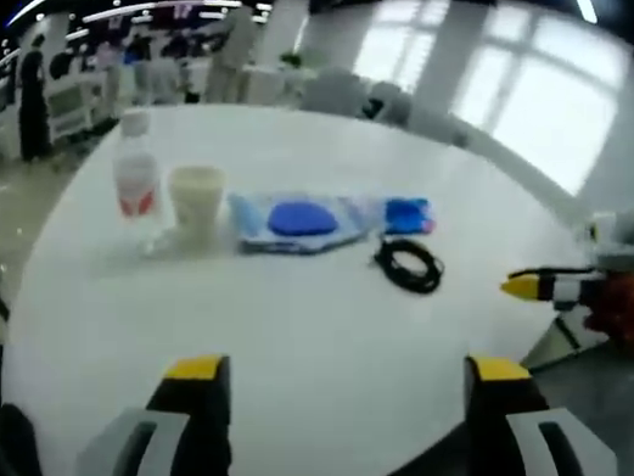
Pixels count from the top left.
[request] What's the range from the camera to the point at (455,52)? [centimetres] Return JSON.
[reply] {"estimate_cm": 221.4}
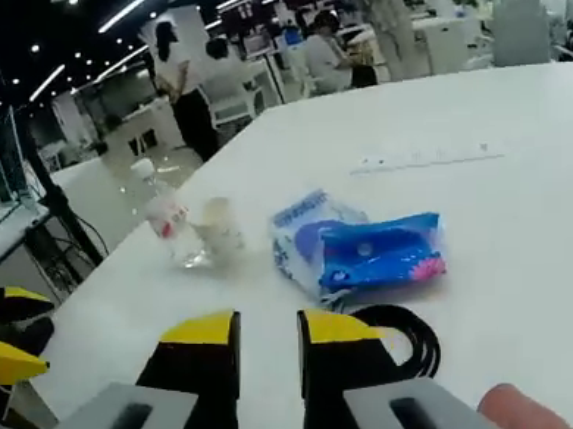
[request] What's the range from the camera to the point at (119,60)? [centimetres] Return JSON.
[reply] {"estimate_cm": 475.0}
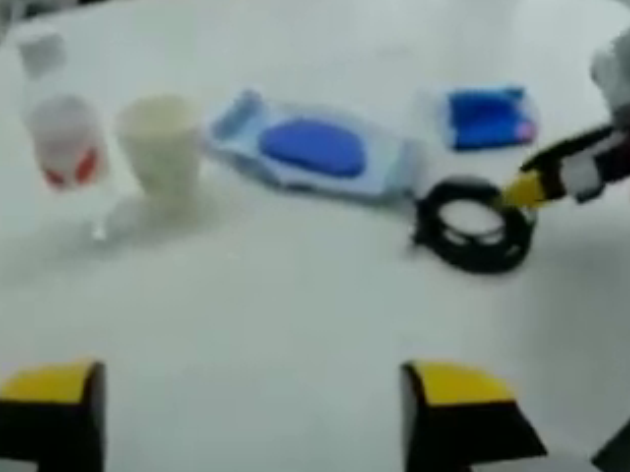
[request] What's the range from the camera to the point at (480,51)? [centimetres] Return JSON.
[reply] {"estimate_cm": 67.7}
